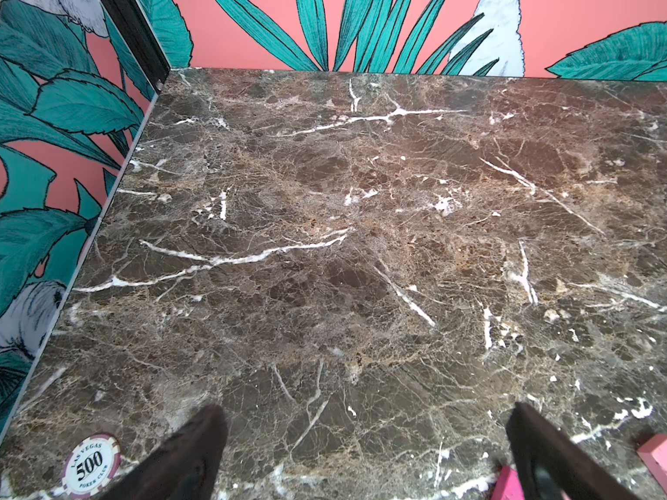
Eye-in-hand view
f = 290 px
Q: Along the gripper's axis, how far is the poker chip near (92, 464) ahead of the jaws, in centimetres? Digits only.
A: 7.3
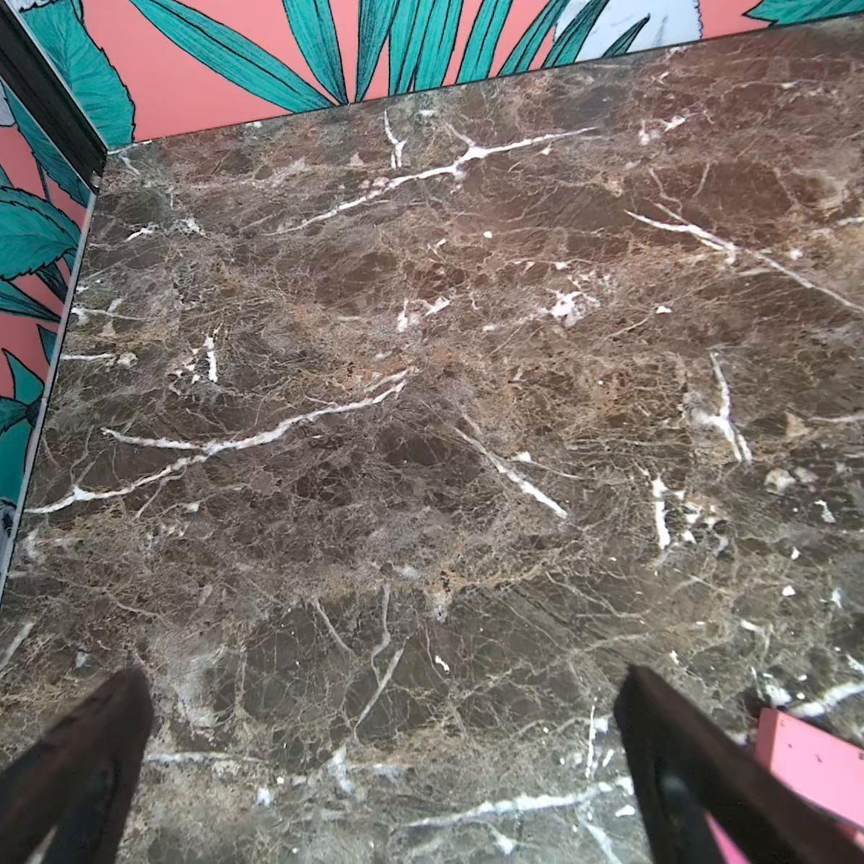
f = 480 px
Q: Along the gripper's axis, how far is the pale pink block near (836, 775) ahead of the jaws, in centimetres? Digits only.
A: 6.4
